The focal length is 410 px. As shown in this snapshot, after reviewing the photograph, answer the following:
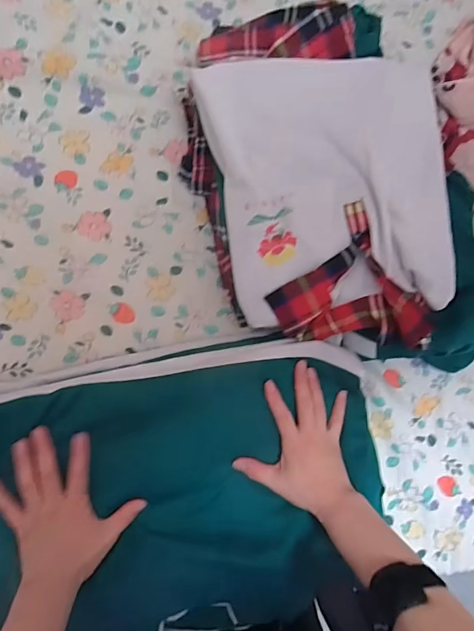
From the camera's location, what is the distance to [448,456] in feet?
1.89

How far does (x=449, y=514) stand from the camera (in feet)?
1.84

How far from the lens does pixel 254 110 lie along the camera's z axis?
44.6cm

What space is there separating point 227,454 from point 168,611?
0.17 meters

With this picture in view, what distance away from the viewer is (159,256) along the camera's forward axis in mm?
543

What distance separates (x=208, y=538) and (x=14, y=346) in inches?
12.82

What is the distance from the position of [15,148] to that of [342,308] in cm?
45.8

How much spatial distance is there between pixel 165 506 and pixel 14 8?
0.66 metres

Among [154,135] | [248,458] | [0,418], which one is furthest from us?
[154,135]

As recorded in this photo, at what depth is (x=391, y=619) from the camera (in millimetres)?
344

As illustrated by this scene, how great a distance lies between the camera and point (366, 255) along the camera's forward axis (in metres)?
0.44

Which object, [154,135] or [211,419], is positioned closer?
[211,419]

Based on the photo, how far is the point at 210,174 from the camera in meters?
0.53

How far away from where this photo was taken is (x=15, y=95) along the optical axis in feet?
1.76

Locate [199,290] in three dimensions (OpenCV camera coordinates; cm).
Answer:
(-5.0, -3.3, 55.1)

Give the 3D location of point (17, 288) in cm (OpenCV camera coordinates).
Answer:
(-27.6, -3.3, 51.8)

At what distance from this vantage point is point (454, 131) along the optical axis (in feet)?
1.94

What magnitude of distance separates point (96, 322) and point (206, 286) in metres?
0.15

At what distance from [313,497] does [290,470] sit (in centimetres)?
3.7

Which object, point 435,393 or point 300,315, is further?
point 435,393

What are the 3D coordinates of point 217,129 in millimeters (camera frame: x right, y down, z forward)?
(-21, -206, 458)

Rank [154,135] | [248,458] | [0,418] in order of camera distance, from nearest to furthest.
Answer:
[0,418]
[248,458]
[154,135]
